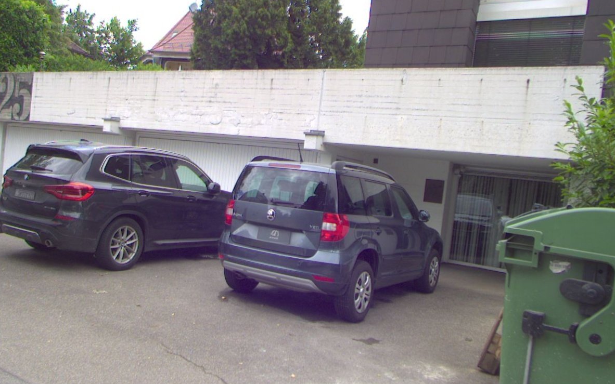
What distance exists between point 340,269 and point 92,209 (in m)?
3.20

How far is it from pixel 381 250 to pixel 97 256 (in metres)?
3.95

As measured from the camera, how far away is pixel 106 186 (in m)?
6.38

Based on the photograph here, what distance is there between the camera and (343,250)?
210 inches

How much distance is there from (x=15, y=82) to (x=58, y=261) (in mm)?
9233

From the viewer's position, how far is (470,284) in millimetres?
9026

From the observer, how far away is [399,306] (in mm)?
6775

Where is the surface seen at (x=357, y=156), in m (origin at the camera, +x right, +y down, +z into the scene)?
(1.05, -0.73, 11.23)

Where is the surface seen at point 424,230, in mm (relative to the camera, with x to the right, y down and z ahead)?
(1617, 519, 7335)

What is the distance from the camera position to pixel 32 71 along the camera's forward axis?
14.1 m

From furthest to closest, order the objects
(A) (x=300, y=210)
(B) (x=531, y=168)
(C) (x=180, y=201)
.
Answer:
1. (B) (x=531, y=168)
2. (C) (x=180, y=201)
3. (A) (x=300, y=210)

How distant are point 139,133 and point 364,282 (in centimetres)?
868

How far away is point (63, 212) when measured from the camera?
6034 millimetres

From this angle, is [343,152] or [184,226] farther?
[343,152]

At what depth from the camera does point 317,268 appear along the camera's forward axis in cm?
522

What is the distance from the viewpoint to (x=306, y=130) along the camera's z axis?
9.77 m

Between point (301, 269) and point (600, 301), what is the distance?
2.93 m

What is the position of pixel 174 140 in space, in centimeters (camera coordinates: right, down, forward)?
(-315, -119, 1194)

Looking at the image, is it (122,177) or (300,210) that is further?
(122,177)

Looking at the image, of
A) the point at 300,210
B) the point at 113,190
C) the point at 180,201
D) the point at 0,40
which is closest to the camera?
the point at 300,210

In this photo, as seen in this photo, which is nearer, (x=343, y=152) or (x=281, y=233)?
(x=281, y=233)

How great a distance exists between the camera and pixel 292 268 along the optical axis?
17.3ft

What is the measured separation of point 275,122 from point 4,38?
387 inches
